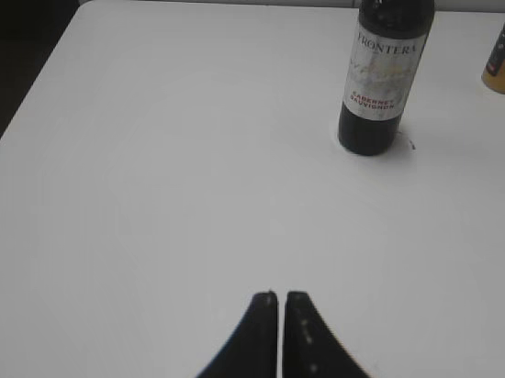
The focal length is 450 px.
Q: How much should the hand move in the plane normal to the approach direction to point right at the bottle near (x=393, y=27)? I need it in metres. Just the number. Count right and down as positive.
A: 0.090, -0.080
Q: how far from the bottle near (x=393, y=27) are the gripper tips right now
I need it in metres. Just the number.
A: 0.304
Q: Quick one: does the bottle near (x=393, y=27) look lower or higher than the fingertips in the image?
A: higher
